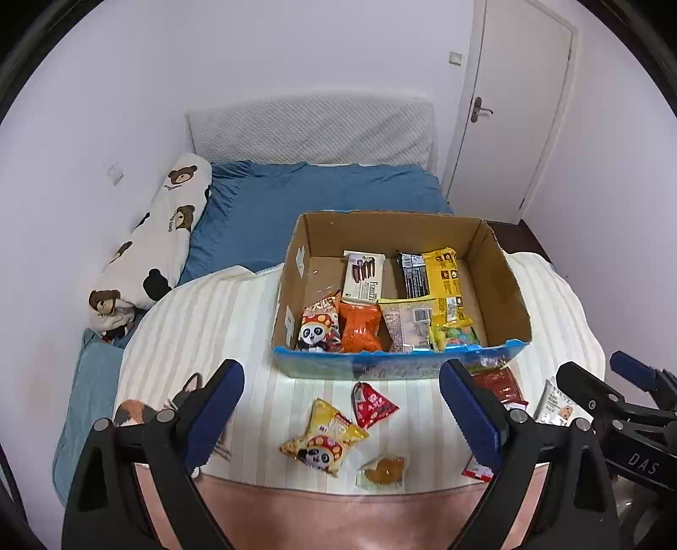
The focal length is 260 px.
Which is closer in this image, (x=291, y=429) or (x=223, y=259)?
(x=291, y=429)

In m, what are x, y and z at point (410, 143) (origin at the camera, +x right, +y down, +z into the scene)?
(0.451, -0.898, 1.387)

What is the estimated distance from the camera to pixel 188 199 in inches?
40.89

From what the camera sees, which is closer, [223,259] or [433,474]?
[433,474]

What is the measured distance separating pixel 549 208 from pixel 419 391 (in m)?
2.167

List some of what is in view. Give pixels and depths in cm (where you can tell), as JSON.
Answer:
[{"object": "red triangular packet", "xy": [372, 403], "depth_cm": 32.4}, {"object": "yellow panda packet", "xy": [323, 440], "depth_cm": 29.2}, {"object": "clear-wrapped brown sweet", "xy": [383, 470]}]

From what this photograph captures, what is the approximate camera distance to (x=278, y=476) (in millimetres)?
269

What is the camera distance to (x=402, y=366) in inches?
11.60

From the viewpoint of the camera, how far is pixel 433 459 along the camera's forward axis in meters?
0.278

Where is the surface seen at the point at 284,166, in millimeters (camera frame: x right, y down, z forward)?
(-318, -727, 1407)

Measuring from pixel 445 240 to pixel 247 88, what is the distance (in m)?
1.474

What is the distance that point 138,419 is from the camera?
0.941 feet

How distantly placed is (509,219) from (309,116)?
6.244ft

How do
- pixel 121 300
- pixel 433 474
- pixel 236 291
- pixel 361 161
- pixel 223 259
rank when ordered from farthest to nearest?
pixel 361 161 > pixel 223 259 > pixel 121 300 > pixel 236 291 > pixel 433 474

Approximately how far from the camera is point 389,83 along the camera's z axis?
1148mm

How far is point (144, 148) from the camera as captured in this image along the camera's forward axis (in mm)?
863

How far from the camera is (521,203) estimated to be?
70.44 inches

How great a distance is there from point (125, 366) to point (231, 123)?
58.25 inches
